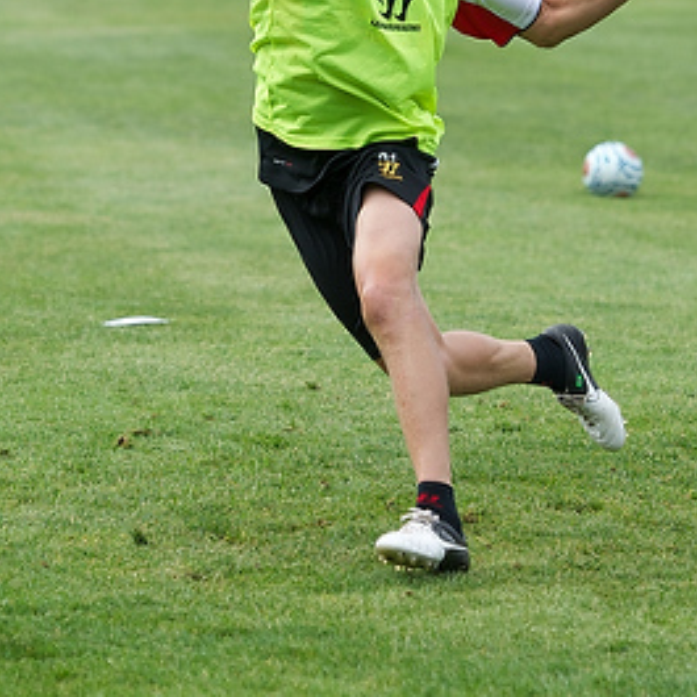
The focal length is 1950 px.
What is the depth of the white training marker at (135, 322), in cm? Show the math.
Edge pixels: (102, 324), (167, 319)
True size across the view ≈ 26.3 cm
Size in the image = sqrt((167 - 102)^2 + (324 - 319)^2) = 65 px
Depth = focal length * true size / size in the image = 1950 * 26.3 / 65 = 789.0 cm
